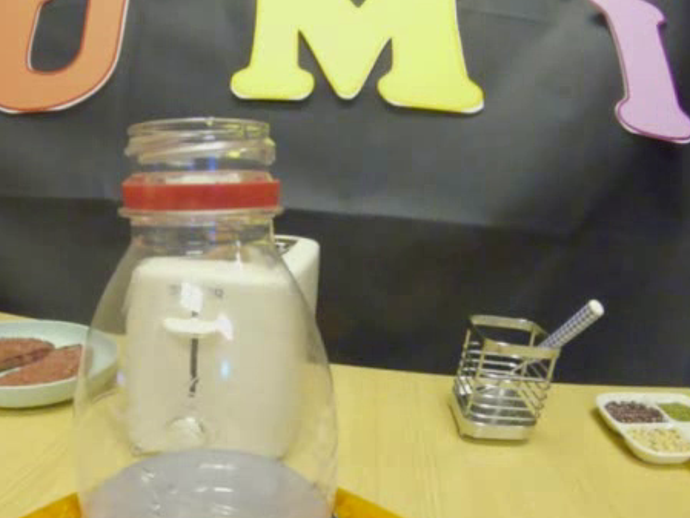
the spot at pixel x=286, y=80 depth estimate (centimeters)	64
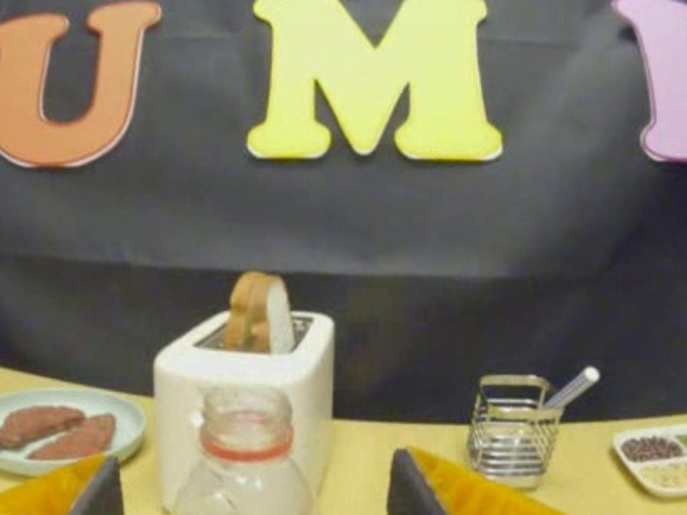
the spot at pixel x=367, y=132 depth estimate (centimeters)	71
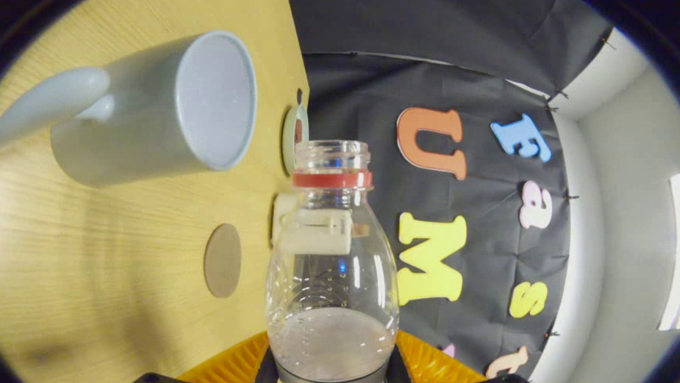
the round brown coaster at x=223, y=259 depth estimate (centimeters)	30
